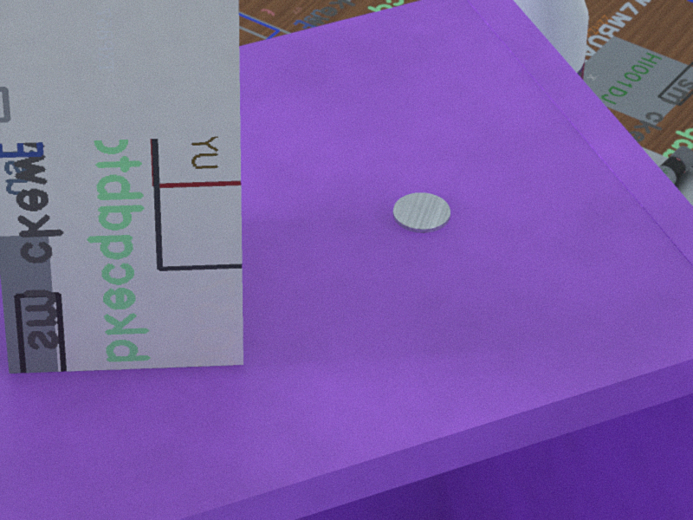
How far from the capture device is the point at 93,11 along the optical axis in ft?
2.465

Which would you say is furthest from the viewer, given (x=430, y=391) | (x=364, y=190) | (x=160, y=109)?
(x=364, y=190)

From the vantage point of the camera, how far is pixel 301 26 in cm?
261.2

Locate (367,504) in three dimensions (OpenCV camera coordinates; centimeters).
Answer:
(0.9, 10.4, 114.8)

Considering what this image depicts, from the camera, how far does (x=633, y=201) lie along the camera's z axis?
90.6cm

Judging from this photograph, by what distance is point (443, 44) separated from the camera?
0.973m

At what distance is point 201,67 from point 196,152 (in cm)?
3.1

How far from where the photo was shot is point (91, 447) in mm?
813

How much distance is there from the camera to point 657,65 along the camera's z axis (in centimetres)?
257.2

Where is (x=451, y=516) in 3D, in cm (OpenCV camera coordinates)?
(4.5, 10.9, 115.4)

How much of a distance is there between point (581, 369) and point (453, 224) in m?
0.080

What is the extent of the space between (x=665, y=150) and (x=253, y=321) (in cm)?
165.0

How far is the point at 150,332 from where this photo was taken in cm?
82.9

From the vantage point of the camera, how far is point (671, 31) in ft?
8.577

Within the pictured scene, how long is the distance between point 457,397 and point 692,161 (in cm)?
63.0

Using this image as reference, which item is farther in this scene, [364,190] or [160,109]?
[364,190]

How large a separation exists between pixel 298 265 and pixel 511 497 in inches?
9.46

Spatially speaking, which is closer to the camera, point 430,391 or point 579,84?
point 430,391

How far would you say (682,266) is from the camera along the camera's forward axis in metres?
0.881

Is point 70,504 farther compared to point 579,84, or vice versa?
point 579,84

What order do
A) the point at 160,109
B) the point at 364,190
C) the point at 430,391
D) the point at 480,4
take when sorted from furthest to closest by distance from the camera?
the point at 480,4 → the point at 364,190 → the point at 430,391 → the point at 160,109

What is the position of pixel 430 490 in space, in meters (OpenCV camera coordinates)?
(0.036, 0.098, 1.160)
